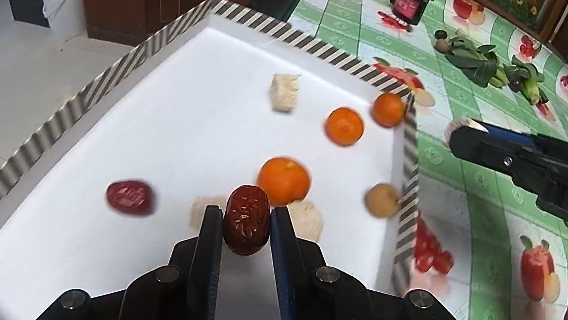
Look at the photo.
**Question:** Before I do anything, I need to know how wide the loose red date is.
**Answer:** around 0.8 inches

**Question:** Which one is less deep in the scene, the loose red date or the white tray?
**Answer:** the loose red date

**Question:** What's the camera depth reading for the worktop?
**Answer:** around 8.4 inches

